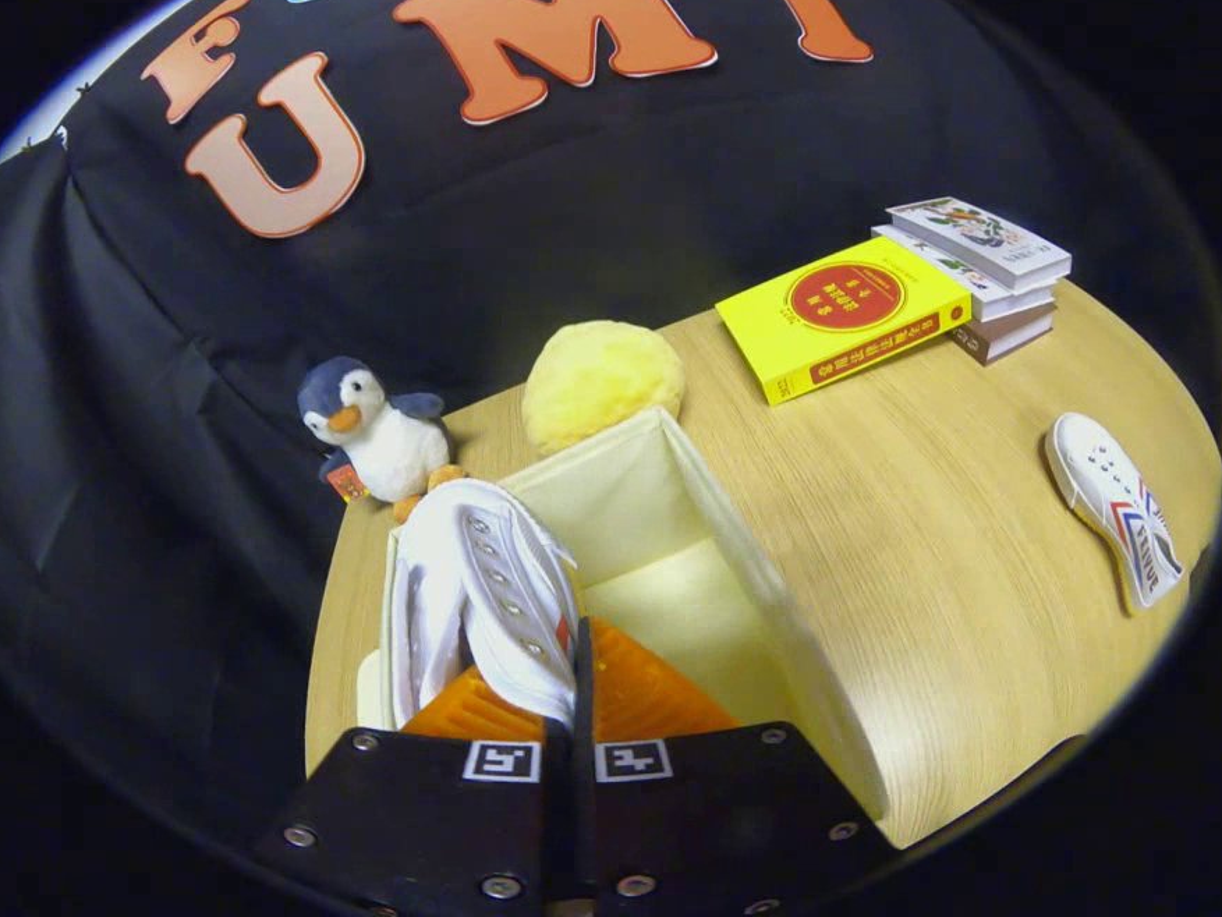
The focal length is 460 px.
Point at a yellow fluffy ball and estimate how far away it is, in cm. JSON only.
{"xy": [599, 381], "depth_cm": 39.9}
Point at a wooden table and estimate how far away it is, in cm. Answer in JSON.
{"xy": [914, 499], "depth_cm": 28.8}
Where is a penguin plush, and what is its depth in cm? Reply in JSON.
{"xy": [376, 438], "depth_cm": 49.2}
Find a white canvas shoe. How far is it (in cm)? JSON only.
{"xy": [488, 584], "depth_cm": 12.7}
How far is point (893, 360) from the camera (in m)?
0.391
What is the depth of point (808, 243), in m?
0.574
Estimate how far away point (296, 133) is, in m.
0.422
